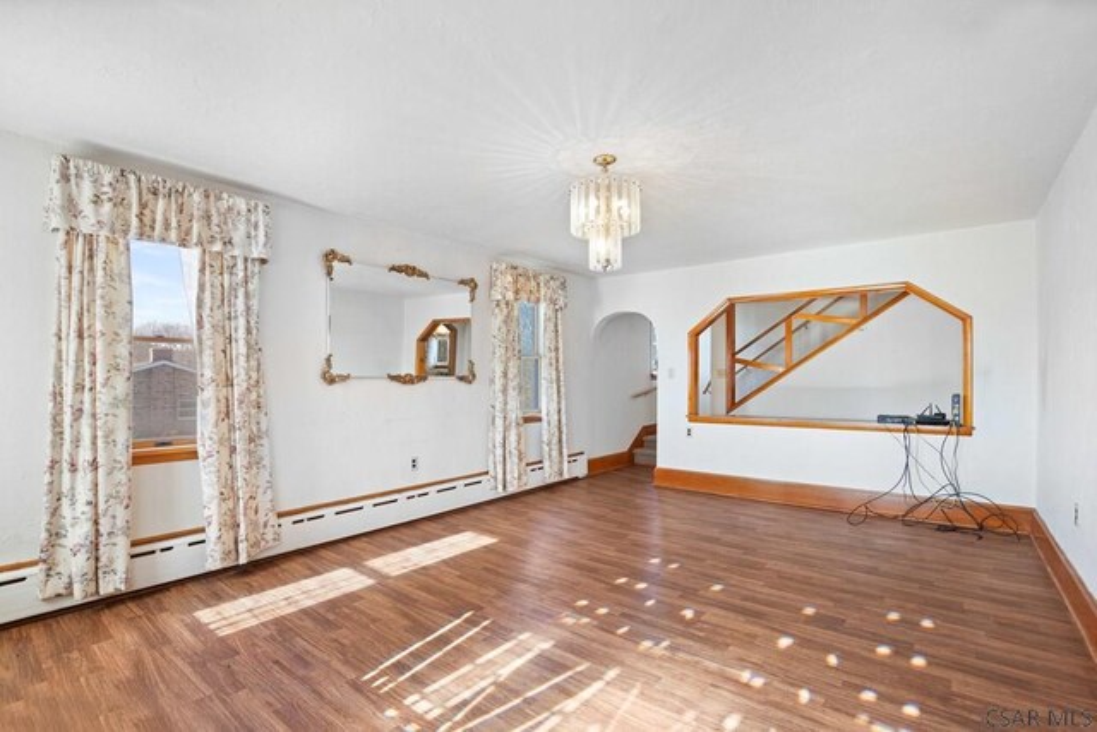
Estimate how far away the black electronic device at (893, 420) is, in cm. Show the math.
Edge pixels: (876, 418), (915, 420)
True size ≈ 37.0 cm
Size in the image = √((915 - 876)² + (420 - 418)²) = 39 px
Focal length ≈ 510 px
Depth = focal length · true size / size in the image = 510 · 37.0 / 39 = 483.8 cm
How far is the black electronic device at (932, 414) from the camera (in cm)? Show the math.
Edge pixels: (913, 420), (951, 421)
True size ≈ 33.7 cm
Size in the image = √((951 - 913)² + (421 - 420)²) = 38 px
Depth = focal length · true size / size in the image = 510 · 33.7 / 38 = 452.3 cm
